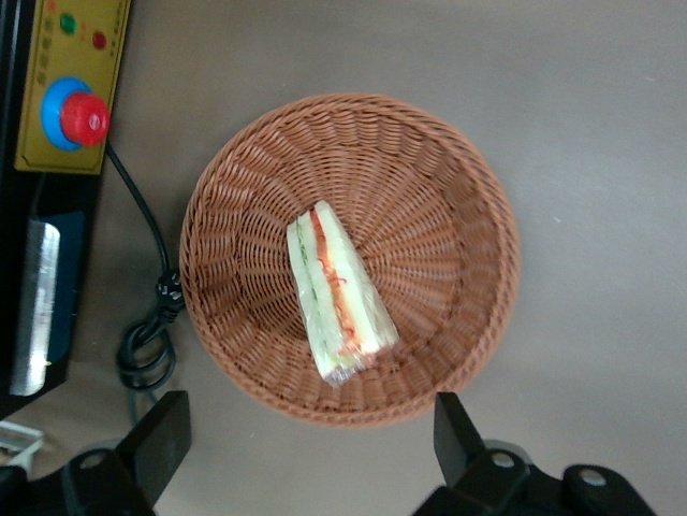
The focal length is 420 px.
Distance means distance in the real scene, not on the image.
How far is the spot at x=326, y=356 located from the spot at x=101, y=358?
11.7 inches
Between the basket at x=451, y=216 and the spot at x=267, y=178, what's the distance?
6.9 inches
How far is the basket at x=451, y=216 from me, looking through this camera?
15.2 inches
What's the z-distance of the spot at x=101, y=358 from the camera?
17.8 inches
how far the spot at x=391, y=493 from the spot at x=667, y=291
13.6 inches
